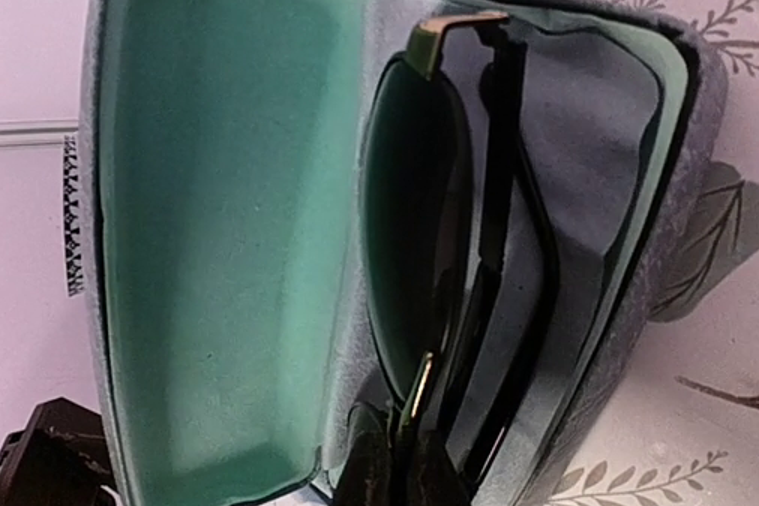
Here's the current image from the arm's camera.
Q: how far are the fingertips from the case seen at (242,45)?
Around 84 millimeters
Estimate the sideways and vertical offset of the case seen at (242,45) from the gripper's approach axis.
29 millimeters left, then 73 millimeters up
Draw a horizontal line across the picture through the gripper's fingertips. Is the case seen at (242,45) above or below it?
Above
